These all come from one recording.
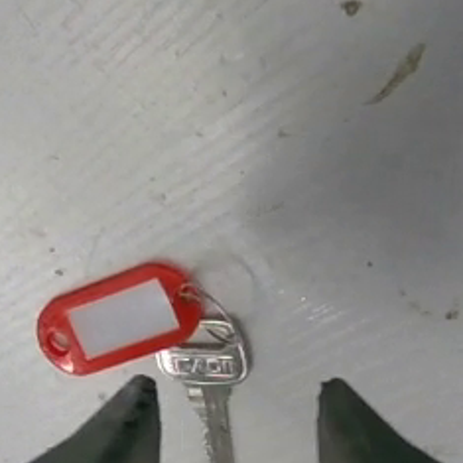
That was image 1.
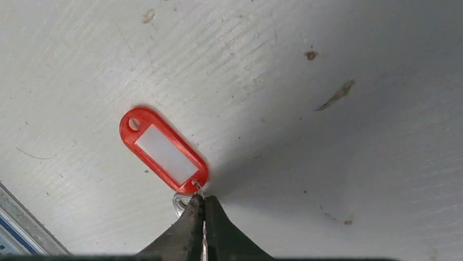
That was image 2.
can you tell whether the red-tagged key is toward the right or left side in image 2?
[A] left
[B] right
A
